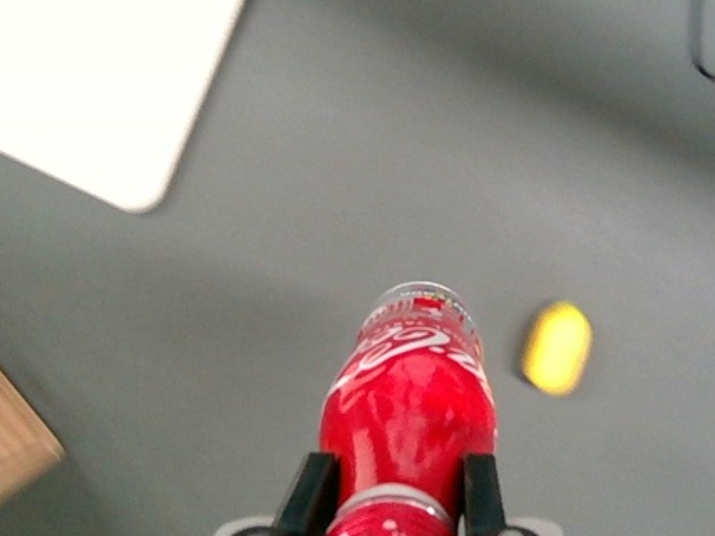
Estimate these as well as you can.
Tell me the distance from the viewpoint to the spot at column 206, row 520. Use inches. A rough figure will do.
25 in
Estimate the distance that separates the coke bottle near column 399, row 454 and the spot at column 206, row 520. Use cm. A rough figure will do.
56 cm
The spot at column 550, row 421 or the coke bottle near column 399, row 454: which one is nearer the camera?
the coke bottle near column 399, row 454
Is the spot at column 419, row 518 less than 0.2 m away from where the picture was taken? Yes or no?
yes
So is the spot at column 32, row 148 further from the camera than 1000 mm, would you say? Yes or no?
no
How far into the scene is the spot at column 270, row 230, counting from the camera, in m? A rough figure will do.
0.61 m
